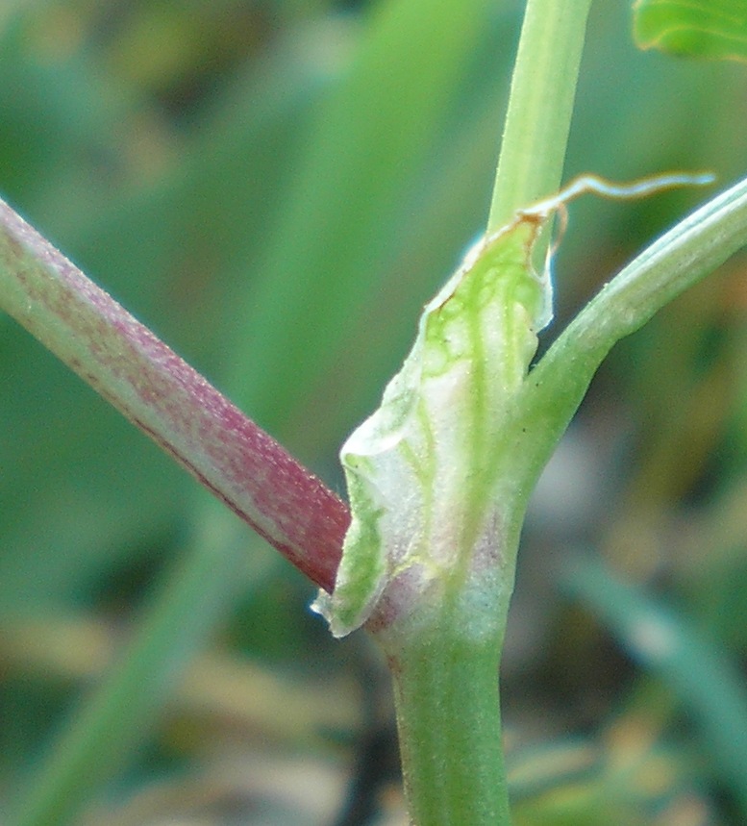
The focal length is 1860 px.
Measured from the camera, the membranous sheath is 4.0 centimeters away.
